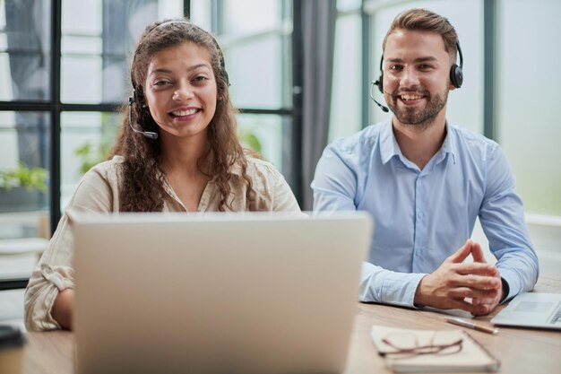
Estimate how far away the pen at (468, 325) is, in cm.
144.2
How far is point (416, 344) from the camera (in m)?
1.205
